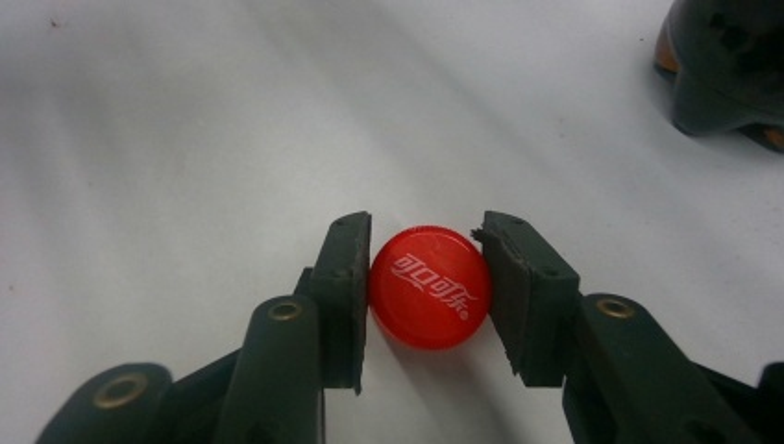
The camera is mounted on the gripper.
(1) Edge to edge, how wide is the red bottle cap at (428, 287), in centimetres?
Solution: 2.5 cm
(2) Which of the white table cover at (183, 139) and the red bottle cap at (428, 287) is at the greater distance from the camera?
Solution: the white table cover
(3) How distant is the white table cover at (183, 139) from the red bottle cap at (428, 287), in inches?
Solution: 4.7 in
